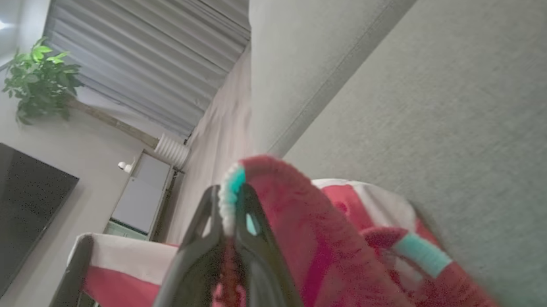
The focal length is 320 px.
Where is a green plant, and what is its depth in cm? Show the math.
Position in the image: (42, 81)
Endpoints: (15, 97), (80, 66)
Size in the image = √((80 − 15)² + (97 − 66)²) = 72 px
Physical size ≈ 70.2 cm
Depth = focal length × physical size ÷ size in the image = 320 × 70.2 ÷ 72 = 312.0 cm
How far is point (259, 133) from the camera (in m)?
0.614
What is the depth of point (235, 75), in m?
3.269
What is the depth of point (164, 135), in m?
3.561
